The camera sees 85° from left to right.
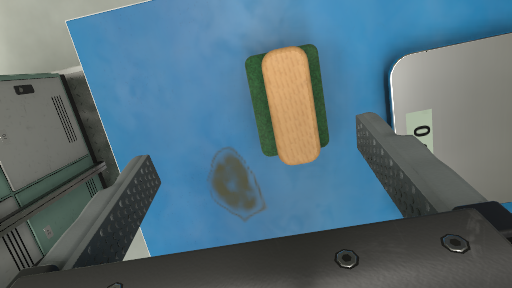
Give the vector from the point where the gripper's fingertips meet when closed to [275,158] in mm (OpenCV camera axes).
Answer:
(23, 12, 150)

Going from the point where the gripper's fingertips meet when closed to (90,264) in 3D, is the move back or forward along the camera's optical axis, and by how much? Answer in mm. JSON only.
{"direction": "back", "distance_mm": 57}

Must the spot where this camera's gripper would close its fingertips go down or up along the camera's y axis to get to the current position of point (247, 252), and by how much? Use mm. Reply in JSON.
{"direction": "down", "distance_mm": 21}

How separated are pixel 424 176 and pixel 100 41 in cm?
29.9

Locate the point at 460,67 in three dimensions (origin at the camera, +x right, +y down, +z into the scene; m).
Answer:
(0.185, -0.069, 0.254)

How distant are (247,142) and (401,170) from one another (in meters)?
0.210

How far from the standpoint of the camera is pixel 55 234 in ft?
2.498

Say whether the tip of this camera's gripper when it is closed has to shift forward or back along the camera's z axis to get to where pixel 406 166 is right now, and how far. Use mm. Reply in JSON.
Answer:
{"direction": "back", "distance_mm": 54}

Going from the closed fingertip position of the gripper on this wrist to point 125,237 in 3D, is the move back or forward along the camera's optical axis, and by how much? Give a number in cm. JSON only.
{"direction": "back", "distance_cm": 3.5}

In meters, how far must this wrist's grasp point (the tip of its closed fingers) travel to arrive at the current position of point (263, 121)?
0.110

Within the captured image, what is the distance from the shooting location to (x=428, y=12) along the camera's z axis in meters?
0.259

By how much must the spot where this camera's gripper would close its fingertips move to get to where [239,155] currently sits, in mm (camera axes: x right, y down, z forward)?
(-16, 9, 151)

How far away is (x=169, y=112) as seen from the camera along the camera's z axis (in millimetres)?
293

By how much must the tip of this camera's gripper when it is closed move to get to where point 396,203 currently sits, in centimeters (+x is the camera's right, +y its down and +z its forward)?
(5.6, 1.9, -4.4)

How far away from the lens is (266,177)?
12.19 inches

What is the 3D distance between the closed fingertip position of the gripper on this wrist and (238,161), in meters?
0.154

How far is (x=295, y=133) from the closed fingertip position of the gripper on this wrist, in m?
0.083

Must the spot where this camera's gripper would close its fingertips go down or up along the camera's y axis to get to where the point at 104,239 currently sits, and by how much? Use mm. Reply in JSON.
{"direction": "down", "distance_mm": 32}

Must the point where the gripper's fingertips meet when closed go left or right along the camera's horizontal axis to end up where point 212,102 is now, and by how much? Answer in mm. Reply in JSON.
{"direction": "left", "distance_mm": 43}

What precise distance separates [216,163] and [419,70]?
21.8cm
